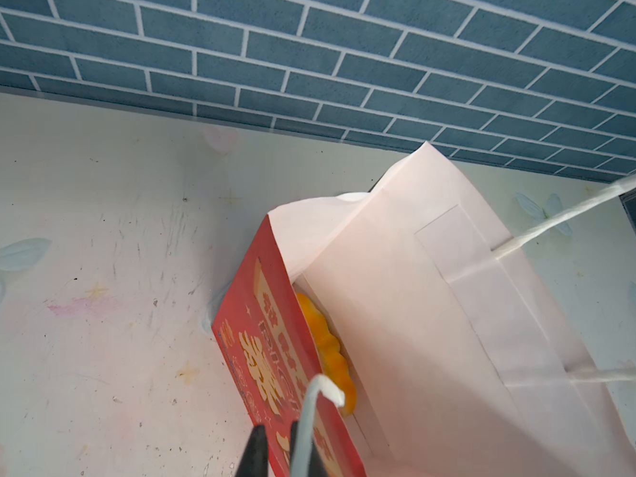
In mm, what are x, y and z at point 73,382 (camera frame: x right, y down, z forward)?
(-254, 140, 300)

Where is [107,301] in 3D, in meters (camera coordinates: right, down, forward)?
(-0.241, 0.068, 0.338)

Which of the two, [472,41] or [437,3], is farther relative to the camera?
[472,41]

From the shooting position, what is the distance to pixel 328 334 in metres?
0.337

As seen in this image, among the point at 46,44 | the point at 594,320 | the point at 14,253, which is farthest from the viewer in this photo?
the point at 594,320

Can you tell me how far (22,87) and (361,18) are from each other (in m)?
0.449

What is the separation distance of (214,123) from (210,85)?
59 millimetres

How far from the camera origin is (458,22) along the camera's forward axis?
0.404 m

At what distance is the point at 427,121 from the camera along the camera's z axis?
0.544 metres

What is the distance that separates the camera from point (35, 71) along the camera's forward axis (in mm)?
382

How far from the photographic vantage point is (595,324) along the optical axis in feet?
1.919

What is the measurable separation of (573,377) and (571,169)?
27.43 inches

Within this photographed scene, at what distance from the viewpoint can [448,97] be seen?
0.507m

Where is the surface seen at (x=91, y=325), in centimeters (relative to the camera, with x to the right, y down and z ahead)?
(-25.1, 9.0, 32.4)

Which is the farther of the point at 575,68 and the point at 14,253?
the point at 575,68

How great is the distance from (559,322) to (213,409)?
0.317 m

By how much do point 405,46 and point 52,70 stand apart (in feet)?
1.477

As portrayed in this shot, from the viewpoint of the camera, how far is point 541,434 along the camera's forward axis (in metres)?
0.173

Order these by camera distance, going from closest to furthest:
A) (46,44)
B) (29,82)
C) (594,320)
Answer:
(46,44) → (29,82) → (594,320)

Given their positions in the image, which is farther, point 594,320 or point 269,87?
point 594,320

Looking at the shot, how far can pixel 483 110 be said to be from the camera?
0.541m

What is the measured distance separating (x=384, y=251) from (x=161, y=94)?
1.279 ft

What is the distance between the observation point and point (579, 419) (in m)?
0.158
